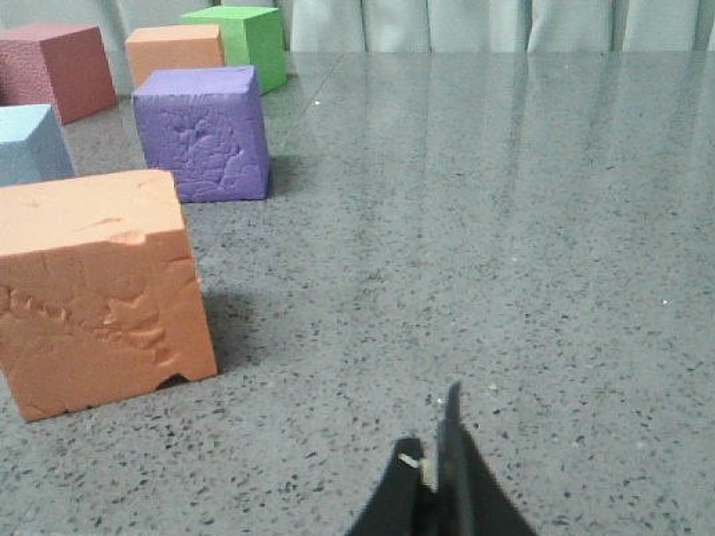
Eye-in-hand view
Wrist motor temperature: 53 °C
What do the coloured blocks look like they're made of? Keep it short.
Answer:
foam, by the look of it
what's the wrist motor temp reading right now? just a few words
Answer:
53 °C
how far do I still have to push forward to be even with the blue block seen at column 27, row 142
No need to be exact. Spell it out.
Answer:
Eight inches
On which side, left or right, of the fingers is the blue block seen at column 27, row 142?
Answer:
Left
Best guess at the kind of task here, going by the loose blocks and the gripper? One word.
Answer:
sorting
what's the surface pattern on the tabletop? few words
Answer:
grey with fine speckles
